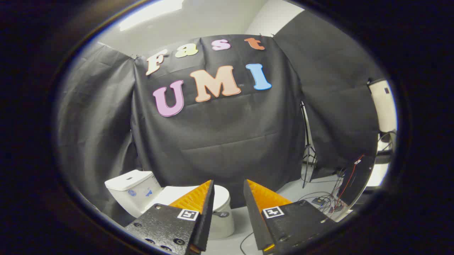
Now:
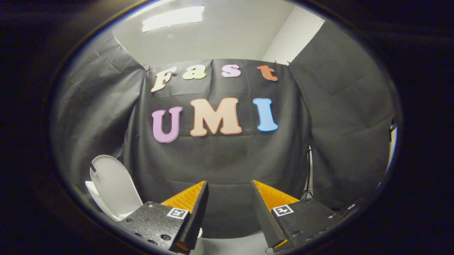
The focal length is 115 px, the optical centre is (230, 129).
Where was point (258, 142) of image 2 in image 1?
[257, 100]
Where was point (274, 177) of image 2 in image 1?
[276, 129]
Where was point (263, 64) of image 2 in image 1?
[249, 37]
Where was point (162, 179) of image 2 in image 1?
[177, 150]
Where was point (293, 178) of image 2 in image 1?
[293, 129]
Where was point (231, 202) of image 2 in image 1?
[244, 158]
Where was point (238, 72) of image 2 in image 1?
[227, 45]
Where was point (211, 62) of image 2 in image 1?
[200, 40]
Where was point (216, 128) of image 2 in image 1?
[218, 92]
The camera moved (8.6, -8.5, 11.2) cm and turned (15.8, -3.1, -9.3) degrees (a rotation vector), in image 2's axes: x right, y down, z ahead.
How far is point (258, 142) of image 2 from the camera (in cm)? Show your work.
In image 1: (257, 100)
Lens distortion: too large to triangulate
Estimated depth ≈ 78.8 cm
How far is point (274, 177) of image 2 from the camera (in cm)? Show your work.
In image 1: (276, 129)
Lens distortion: too large to triangulate
Estimated depth ≈ 70.9 cm
